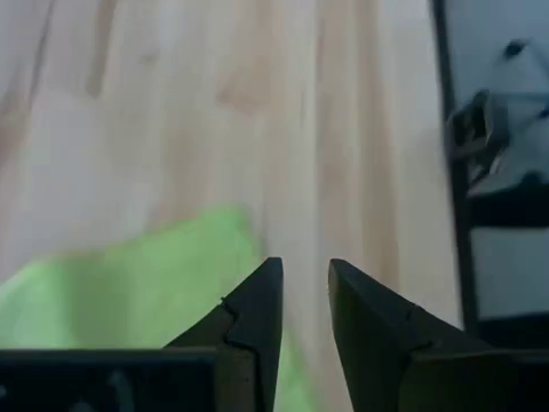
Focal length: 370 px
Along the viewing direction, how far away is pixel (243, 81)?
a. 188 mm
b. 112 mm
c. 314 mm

c.

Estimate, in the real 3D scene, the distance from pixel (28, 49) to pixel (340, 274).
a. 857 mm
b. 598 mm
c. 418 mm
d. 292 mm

d.

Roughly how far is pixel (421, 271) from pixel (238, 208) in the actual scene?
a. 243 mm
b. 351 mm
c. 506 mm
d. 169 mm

d.

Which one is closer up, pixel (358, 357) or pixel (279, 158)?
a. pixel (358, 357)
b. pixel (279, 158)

a.

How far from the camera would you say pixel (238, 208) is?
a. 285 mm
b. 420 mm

a.

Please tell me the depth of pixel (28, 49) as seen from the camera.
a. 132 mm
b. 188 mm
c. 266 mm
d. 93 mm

c.

